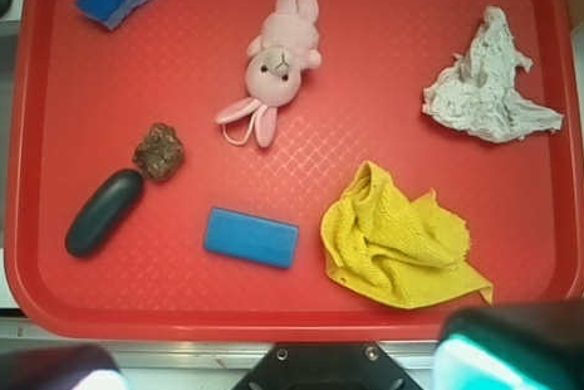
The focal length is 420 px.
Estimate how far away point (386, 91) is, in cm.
28.8
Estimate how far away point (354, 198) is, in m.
0.256
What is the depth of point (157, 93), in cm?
28.9
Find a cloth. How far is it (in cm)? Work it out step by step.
Location: (396, 242)
Edges: (386, 305), (435, 196)
Size in the image = sqrt((435 - 386)**2 + (305 - 196)**2) = 120 px
Real size ~ 7.7 cm
Depth = focal length * real size / size in the image = 420 * 7.7 / 120 = 26.9 cm
